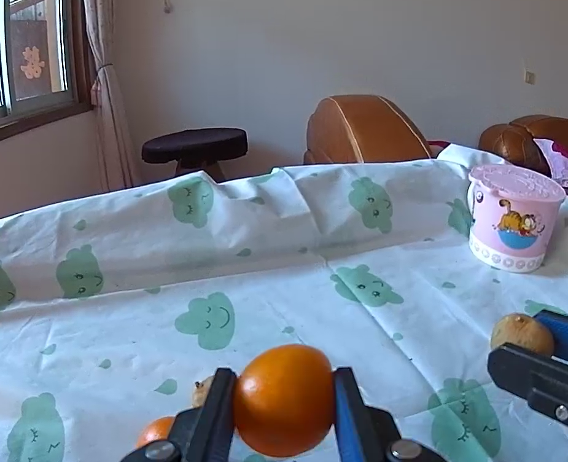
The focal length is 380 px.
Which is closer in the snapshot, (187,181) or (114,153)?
(187,181)

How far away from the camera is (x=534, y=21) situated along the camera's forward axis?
1983 mm

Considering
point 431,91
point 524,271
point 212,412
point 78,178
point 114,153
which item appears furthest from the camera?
point 431,91

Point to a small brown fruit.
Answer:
(202, 391)

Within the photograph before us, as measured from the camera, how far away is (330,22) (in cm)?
211.4

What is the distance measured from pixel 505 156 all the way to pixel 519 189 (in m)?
2.135

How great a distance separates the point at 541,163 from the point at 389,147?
1.421 metres

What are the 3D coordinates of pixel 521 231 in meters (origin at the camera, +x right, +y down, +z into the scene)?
(0.217, -0.007, 0.296)

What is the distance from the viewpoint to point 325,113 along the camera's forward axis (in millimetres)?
1593

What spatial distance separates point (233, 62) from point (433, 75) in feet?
4.269

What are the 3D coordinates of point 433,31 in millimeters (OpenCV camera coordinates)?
(970, -1356, 2095)

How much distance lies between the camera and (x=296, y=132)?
7.880 feet

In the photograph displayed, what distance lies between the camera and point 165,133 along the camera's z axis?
2.362 meters

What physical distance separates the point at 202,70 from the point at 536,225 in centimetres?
232.3

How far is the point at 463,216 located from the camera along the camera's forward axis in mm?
393

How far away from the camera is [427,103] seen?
2297 millimetres

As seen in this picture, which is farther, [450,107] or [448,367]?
[450,107]

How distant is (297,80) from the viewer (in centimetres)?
226.7
